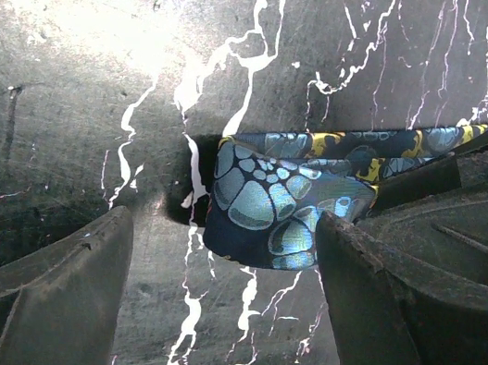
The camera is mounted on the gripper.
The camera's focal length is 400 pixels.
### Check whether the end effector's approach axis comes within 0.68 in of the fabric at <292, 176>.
No.

